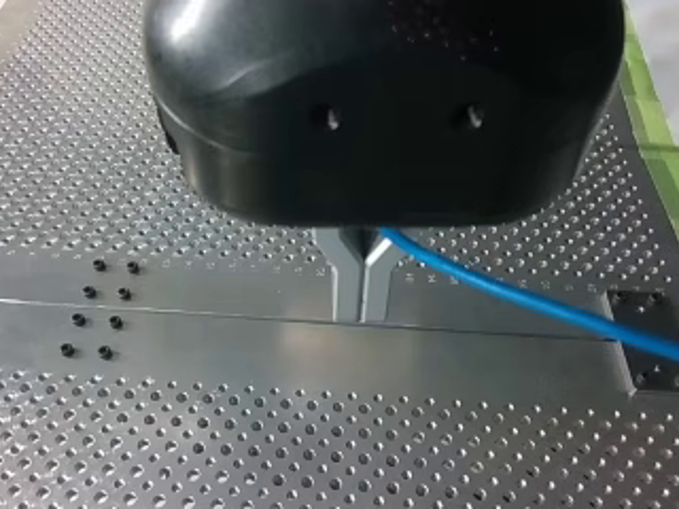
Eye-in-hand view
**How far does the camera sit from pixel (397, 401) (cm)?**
49.2 centimetres.

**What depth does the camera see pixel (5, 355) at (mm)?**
It's about 501 millimetres away.

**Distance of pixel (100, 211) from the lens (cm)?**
61.5 centimetres from the camera.

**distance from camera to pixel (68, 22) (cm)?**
It's 84.3 centimetres away.

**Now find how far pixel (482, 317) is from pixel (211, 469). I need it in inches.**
roughly 10.1 inches

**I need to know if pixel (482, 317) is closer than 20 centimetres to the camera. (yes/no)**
No.

